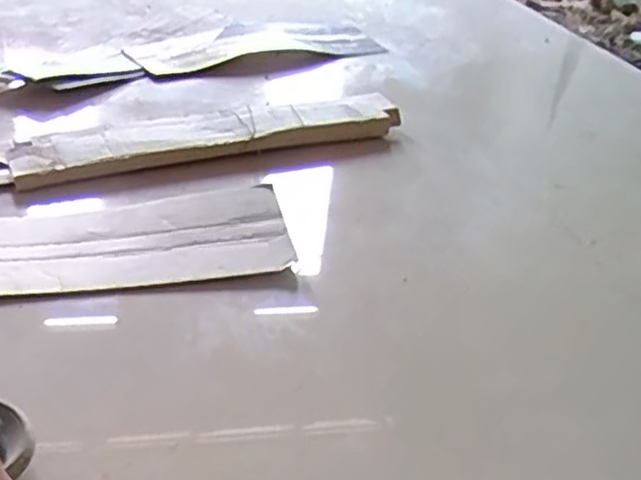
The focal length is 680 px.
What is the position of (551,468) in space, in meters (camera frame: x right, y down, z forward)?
(0.215, 0.213, 0.644)

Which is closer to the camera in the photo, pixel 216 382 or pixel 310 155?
pixel 216 382

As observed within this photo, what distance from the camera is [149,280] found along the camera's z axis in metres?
0.769

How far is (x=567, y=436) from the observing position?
2.223ft

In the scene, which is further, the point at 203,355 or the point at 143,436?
the point at 203,355

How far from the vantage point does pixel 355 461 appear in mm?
581

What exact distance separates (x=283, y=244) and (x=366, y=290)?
11.6 cm

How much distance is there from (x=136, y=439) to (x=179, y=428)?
1.53 inches

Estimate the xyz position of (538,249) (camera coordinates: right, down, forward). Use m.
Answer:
(0.298, 0.013, 0.947)

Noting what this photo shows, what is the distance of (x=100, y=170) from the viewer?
3.092 ft

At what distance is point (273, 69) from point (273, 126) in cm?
45.2

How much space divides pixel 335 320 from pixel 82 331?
10.23 inches

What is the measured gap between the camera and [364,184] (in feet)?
3.499

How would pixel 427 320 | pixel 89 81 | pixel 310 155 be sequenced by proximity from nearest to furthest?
pixel 427 320 < pixel 310 155 < pixel 89 81

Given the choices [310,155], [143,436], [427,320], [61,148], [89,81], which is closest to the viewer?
[143,436]

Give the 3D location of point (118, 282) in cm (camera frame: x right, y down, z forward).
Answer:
(-22.7, 4.7, 75.9)

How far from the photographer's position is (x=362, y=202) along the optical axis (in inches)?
39.39

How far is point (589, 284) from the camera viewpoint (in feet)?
3.001

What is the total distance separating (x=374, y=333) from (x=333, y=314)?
0.055 m

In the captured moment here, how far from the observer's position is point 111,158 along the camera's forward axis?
3.172ft

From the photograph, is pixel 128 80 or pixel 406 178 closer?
pixel 406 178

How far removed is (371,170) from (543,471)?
582 mm

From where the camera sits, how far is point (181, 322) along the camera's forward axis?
705mm
